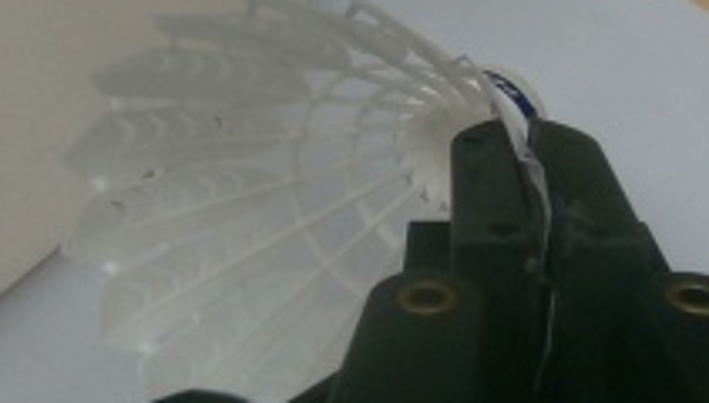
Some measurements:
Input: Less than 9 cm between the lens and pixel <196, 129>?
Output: No.
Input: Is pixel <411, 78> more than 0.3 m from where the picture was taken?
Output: No.
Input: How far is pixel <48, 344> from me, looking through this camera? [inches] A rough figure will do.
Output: About 8 in.
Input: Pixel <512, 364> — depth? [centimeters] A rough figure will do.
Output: About 8 cm.
